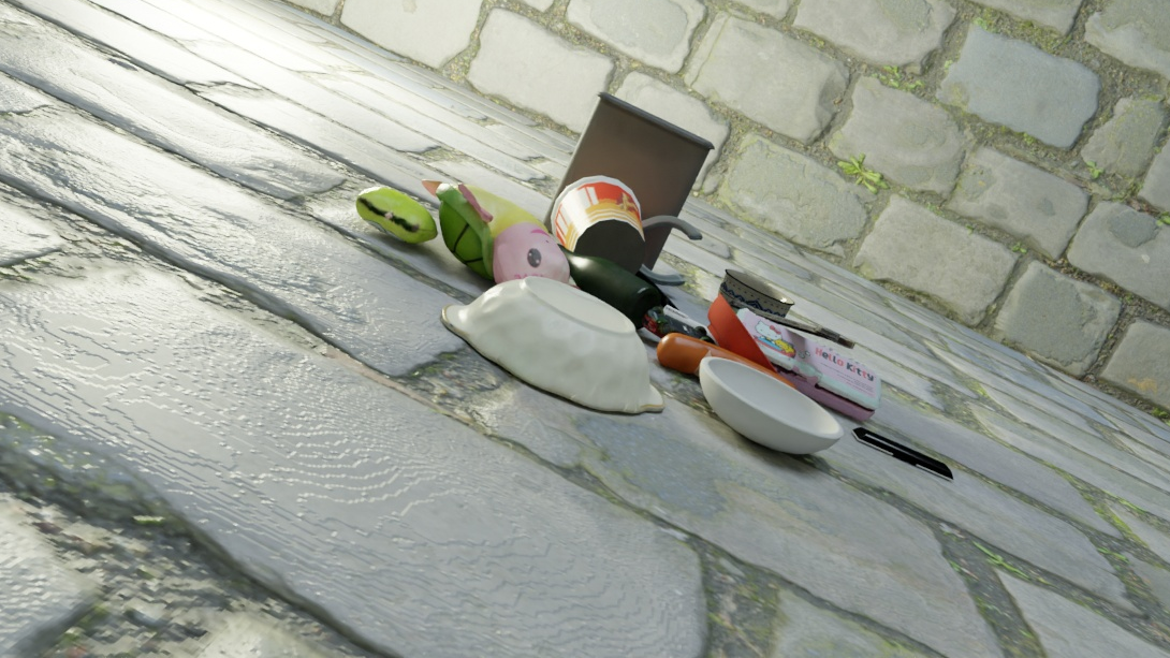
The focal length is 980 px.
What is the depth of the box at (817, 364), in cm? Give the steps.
Edge pixels: (736, 315), (879, 403)
Real size ≈ 20.6 cm
Size in pixels = sqrt((879 - 736)^2 + (403 - 315)^2) = 168 px
Distance from the camera = focal length * real size / size in pixels = 980 * 20.6 / 168 = 120.2 cm
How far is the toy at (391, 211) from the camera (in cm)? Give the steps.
Edge pixels: (358, 193), (436, 236)
Real size ≈ 9.5 cm
Size in pixels = sqrt((436 - 358)^2 + (236 - 193)^2) = 89 px
Distance from the camera = focal length * real size / size in pixels = 980 * 9.5 / 89 = 104.6 cm
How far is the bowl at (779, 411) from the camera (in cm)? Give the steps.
Edge pixels: (697, 371), (837, 443)
Real size ≈ 15.1 cm
Size in pixels = sqrt((837 - 697)^2 + (443 - 371)^2) = 157 px
Distance from the camera = focal length * real size / size in pixels = 980 * 15.1 / 157 = 94.3 cm
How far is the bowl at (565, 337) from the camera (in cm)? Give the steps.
Edge pixels: (443, 309), (664, 409)
Real size ≈ 21.6 cm
Size in pixels = sqrt((664 - 443)^2 + (409 - 309)^2) = 243 px
Distance from the camera = focal length * real size / size in pixels = 980 * 21.6 / 243 = 87.1 cm
